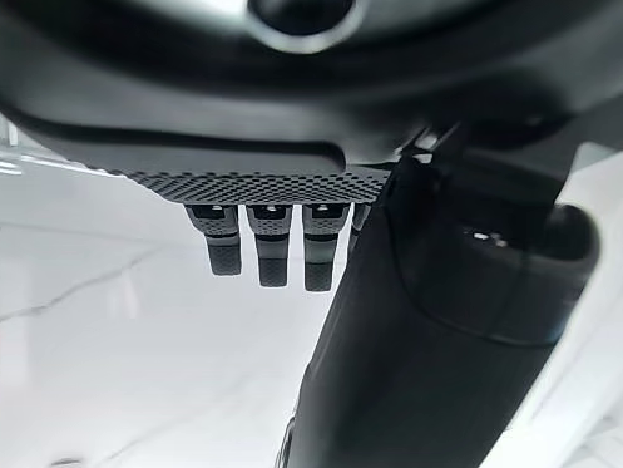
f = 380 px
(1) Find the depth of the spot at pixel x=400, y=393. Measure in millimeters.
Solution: 66 mm.
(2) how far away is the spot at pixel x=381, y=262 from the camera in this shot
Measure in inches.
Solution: 2.7 in.
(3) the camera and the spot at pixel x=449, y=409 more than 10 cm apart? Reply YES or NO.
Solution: NO.
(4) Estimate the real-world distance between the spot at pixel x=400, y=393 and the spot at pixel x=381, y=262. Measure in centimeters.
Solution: 2.4 cm.
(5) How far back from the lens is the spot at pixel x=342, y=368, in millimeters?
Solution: 73 mm.
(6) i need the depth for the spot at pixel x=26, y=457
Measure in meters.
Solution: 0.768 m.
